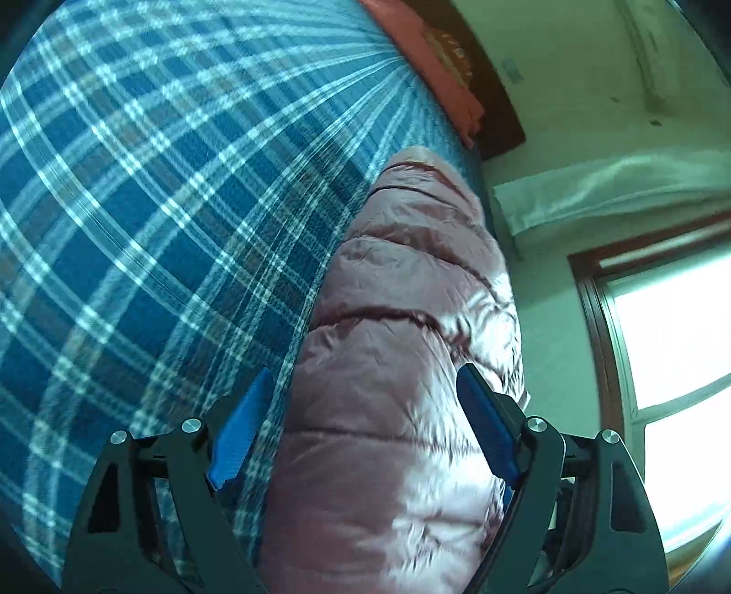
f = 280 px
**Where in the image do you see an orange-pink pillow, and how far from the camera (in cm)?**
<429, 68>, 89.1 centimeters

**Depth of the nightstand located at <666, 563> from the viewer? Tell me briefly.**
I can't spot any nightstand.

**Give the pixel coordinates of the shiny pink puffer jacket.**
<402, 347>

**Which one is more in the foreground, pixel <172, 329> or pixel <208, 437>? Tell me briefly.**
Pixel <208, 437> is nearer the lens.

**Where in the image can you see the blue plaid cover?**
<150, 219>

